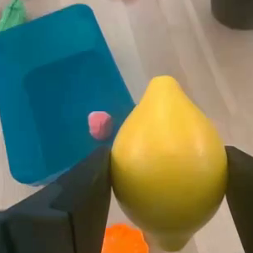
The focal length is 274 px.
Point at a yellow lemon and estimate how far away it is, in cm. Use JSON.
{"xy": [169, 162], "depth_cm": 8.8}
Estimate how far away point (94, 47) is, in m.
0.362
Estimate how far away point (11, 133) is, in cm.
27.4
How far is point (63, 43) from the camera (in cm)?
34.7
